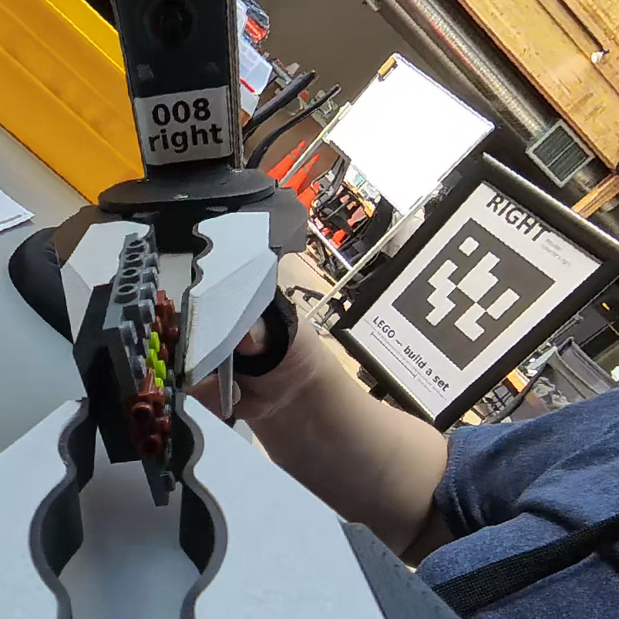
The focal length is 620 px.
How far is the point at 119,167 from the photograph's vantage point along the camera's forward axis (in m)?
0.573

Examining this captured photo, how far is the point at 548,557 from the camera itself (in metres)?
0.287

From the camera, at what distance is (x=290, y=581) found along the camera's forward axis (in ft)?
0.264

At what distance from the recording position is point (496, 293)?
3.158 ft

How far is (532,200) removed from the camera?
3.176ft
